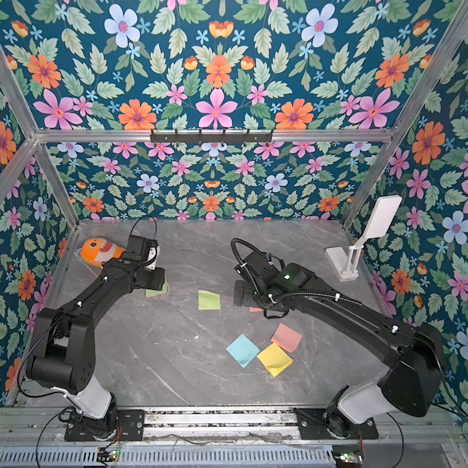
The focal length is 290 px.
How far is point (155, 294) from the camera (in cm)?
100.2
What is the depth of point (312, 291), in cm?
53.0
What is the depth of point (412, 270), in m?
0.911
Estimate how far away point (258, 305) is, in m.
0.722
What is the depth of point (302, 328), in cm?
92.5
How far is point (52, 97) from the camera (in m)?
0.865
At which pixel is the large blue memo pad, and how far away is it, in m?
(243, 350), 0.882 m
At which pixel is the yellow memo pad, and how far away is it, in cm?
(274, 359), 85.8 cm
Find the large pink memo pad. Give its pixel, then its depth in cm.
(286, 338), 90.1 cm
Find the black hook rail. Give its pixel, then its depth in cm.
(157, 136), 93.5 cm
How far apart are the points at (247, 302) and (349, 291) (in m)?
0.504
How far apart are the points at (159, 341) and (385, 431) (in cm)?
65.2
